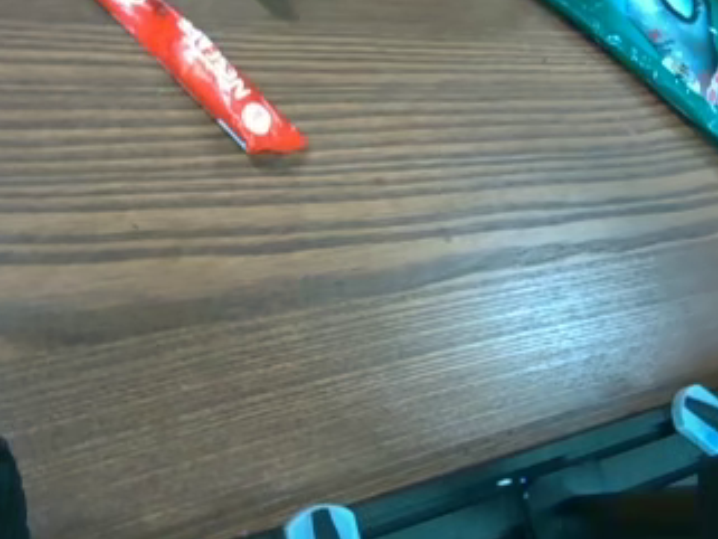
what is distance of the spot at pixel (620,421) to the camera 13.9 inches.
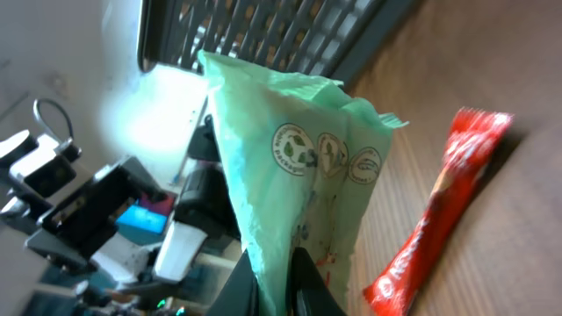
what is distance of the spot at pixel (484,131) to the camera 6.8 inches.
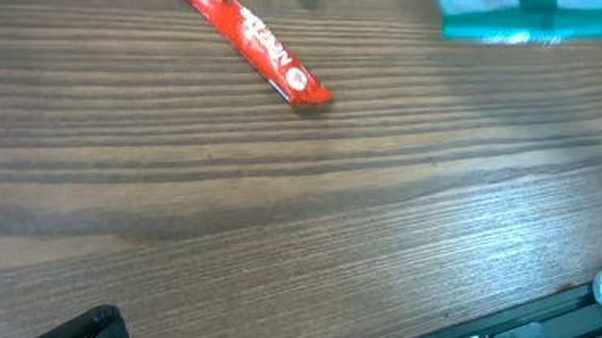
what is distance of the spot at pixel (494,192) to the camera 14.2 inches.
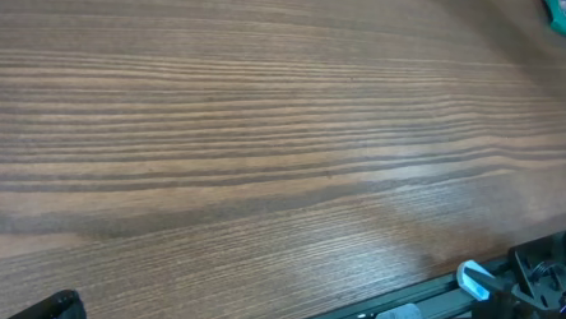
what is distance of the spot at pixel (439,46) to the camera 19.9 inches.
